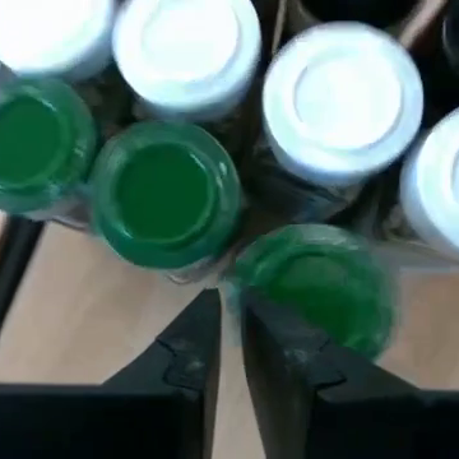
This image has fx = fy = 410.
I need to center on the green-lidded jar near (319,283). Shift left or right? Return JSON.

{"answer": "right"}

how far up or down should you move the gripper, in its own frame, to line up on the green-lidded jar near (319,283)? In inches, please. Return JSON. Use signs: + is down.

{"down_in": -0.2}

